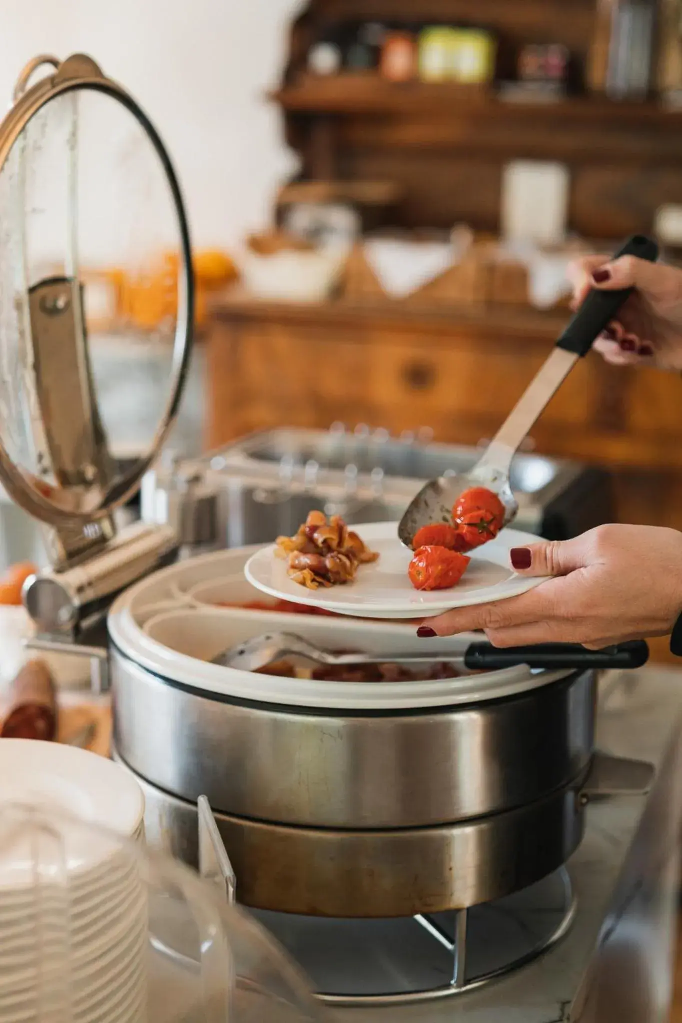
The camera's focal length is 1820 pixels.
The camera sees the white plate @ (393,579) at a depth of 1.36 metres.
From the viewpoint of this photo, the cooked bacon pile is 1.36 metres away.
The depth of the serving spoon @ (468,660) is 1.30 metres.
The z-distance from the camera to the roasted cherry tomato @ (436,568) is 1.32 metres.
